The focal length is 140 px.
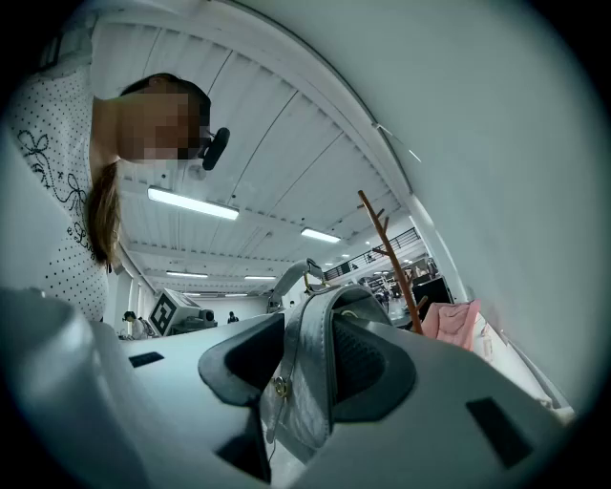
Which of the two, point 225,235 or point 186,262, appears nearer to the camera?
point 225,235

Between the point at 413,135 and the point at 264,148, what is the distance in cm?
146.9

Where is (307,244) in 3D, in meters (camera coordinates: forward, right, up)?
(3.930, 0.081, -0.031)

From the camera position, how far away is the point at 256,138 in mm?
1322

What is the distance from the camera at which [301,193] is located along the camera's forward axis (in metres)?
2.256

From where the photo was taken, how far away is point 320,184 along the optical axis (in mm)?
2172

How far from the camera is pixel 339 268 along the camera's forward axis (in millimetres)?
4939

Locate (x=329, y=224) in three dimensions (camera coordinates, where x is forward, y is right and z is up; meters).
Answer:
(3.317, 0.582, 0.442)

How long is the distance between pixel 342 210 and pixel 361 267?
270.7 centimetres

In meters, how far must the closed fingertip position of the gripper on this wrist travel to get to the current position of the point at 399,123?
1.230

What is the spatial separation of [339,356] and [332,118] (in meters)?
1.840

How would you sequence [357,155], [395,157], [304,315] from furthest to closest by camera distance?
[357,155]
[395,157]
[304,315]

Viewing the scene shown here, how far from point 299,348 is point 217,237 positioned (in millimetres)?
3218

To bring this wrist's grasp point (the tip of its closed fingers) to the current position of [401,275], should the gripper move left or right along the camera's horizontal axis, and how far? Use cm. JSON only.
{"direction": "right", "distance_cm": 44.4}

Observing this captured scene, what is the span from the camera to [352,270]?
4802 millimetres

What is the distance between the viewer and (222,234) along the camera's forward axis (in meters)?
2.701

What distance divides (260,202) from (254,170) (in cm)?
61.9

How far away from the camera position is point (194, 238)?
8.385 ft

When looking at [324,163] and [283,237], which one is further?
[283,237]

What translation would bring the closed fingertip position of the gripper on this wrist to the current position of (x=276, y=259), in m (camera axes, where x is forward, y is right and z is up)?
(4.271, -0.872, -0.424)

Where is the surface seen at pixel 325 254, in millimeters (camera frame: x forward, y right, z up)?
(4755, 671, -356)

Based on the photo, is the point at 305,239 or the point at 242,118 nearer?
the point at 242,118

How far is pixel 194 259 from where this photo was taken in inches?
119.02

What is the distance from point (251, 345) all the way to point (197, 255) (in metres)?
3.965

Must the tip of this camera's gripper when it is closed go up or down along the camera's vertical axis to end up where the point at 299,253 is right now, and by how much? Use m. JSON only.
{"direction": "down", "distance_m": 0.241}

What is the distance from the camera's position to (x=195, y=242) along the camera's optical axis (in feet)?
8.760

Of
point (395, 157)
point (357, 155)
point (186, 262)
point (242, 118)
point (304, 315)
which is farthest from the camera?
point (186, 262)
